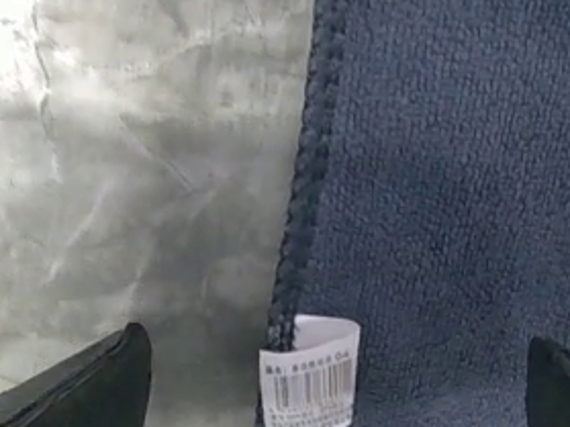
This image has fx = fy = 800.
The distance separating the surface at [135, 291] and the surface at [64, 82] is roughly 4 cm.
The camera is separated from the surface at [297, 352] by 15 cm.
Along the camera's viewing axis, the surface at [199, 256] is 15 cm out.
The vector from the surface at [199, 256] to the surface at [82, 80] has a length of 4 cm.
The surface at [82, 80] is at a depth of 13 cm.
Measured from the camera, the surface at [135, 291] is 15 cm away.
